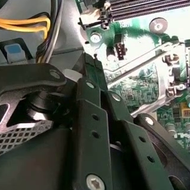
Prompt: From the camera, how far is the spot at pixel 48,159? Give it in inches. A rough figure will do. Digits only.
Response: 3

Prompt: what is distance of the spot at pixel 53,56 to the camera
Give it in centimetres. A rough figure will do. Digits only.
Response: 18

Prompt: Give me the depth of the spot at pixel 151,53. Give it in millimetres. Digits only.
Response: 168

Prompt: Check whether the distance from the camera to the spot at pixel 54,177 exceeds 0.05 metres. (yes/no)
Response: yes

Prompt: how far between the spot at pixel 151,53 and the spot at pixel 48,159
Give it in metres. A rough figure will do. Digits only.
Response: 0.12

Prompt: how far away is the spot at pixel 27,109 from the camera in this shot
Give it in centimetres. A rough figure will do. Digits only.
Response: 10

